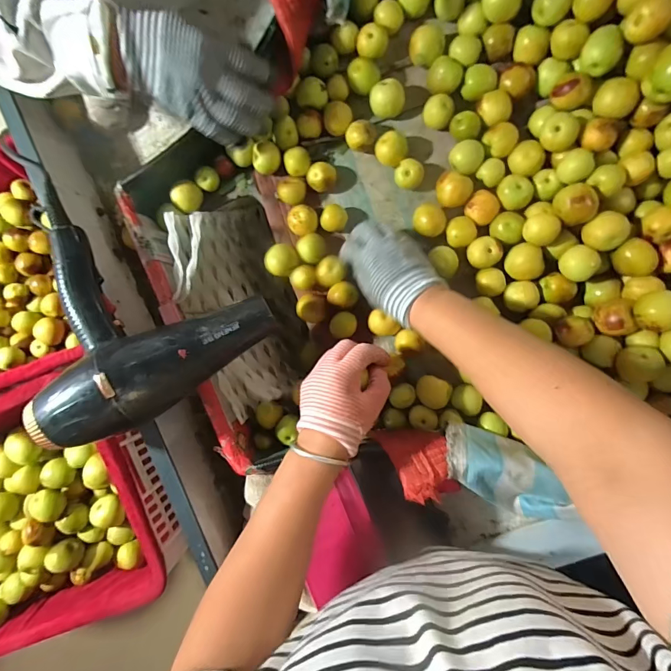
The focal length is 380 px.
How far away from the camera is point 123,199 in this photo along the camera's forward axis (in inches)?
17.54

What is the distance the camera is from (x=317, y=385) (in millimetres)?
371

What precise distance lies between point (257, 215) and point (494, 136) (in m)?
0.32

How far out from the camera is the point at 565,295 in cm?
42.9

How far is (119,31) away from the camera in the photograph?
34.3 cm

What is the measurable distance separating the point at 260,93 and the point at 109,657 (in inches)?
72.81

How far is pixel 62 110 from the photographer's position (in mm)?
511

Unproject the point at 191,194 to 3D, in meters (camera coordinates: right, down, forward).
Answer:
(-0.185, -0.181, 0.486)

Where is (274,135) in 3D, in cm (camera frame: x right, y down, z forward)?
(-7.5, -24.8, 47.2)

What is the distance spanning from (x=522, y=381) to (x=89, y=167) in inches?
24.25

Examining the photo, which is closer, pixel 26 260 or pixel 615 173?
pixel 615 173

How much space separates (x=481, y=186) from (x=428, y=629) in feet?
1.42

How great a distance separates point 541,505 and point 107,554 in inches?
24.69

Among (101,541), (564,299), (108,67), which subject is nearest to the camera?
(108,67)

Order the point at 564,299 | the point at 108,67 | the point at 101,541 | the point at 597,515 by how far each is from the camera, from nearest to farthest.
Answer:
the point at 597,515 < the point at 108,67 < the point at 564,299 < the point at 101,541

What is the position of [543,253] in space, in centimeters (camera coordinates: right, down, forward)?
(23.7, -9.4, 43.3)

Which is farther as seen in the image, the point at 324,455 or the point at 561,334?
the point at 561,334

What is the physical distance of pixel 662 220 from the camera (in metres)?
0.38

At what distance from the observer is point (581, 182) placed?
40.4 centimetres

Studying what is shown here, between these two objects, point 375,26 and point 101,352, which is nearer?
point 101,352

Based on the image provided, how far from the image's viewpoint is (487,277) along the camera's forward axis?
0.44 metres

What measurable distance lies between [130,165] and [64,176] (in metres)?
0.08

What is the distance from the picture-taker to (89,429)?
351 mm
